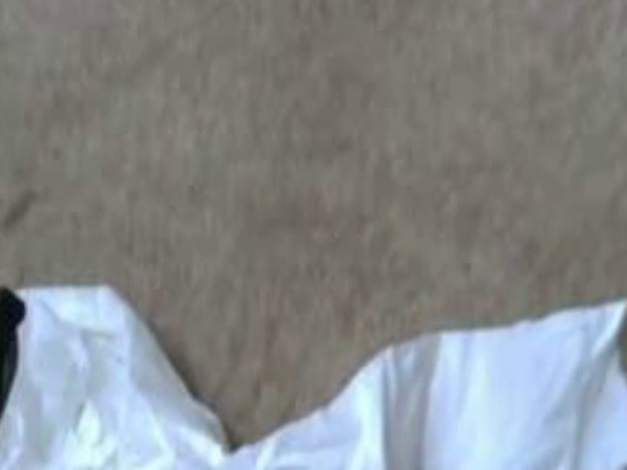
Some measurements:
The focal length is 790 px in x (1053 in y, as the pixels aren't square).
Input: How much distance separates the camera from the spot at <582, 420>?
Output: Approximately 19.4 centimeters.
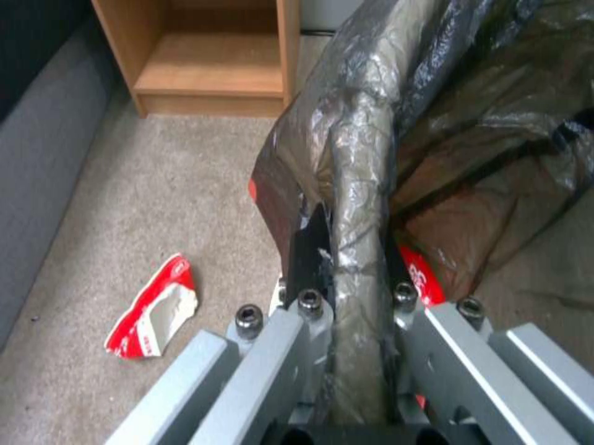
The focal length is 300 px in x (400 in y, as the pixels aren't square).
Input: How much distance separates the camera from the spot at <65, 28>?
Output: Approximately 62.1 centimeters.
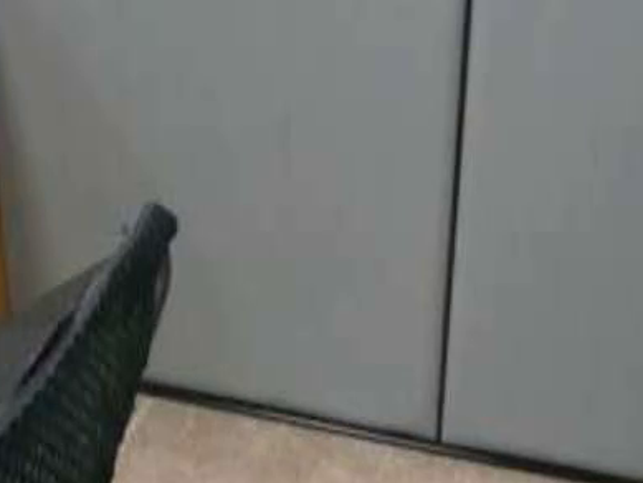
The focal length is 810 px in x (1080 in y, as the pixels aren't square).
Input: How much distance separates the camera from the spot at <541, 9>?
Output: Approximately 79.6 centimeters.
